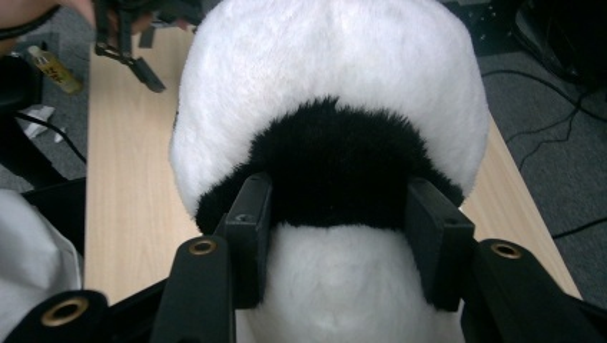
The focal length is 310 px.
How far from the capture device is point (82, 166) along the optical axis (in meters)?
1.099

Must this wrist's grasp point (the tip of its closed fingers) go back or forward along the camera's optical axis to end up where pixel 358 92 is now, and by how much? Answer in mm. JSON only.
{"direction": "back", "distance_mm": 28}

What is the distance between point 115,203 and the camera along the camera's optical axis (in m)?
0.406

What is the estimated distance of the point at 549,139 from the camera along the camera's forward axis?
1297mm

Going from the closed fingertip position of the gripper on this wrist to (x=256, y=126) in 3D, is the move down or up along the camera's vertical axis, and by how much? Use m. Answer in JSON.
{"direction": "up", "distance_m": 0.021}

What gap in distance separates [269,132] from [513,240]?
46.3 cm

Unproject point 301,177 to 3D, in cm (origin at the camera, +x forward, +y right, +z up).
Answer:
(9.2, 0.0, -0.2)

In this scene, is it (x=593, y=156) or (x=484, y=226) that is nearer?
(x=484, y=226)

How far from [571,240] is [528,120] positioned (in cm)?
51.1

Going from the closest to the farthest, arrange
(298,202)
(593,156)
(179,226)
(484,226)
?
(298,202) → (179,226) → (484,226) → (593,156)

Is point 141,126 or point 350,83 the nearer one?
point 350,83

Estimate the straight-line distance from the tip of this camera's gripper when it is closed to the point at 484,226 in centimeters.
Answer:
40.7

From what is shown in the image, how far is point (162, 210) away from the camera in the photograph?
1.336 feet

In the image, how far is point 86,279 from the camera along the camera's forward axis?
37.2 cm

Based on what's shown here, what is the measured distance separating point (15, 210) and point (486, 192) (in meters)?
0.662

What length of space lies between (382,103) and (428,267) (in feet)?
0.145

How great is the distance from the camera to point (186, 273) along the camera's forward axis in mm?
60

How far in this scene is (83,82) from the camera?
1.226 meters

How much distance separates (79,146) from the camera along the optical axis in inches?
44.39

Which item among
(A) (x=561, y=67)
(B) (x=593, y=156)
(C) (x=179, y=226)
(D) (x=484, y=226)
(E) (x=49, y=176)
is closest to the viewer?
(C) (x=179, y=226)

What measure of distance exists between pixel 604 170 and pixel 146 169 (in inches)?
65.46

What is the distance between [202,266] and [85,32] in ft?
5.472

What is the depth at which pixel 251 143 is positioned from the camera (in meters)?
0.090

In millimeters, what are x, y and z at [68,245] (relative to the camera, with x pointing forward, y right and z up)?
(450, -342, -106)

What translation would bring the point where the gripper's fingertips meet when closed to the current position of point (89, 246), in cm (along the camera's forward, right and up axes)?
(27.3, -27.5, -8.4)

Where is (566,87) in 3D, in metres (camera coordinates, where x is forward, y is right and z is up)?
(1.401, 1.199, 0.387)
